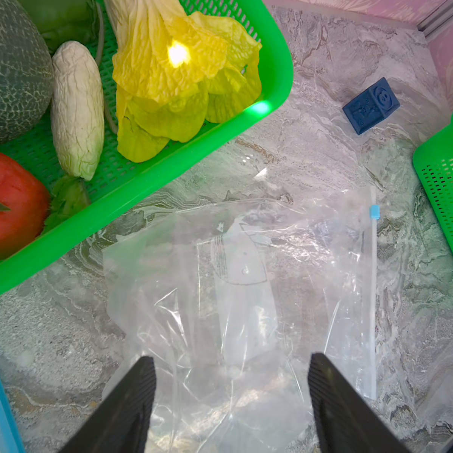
<question>need the TCP aimed at the blue cube, camera frame up or down?</question>
<answer>up</answer>
<question>Give the along-axis distance from the fingertip plane to the blue cube. Measure in centimetres.</question>
<answer>38.0 cm</answer>
<question>Sideways, where's the zip-top bag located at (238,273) compared to the fingertips? Measure in centimetres.</question>
<answer>right: 0.6 cm</answer>
<question>Tell me whether the blue cube is left or right of the end effector.</question>
<answer>right</answer>
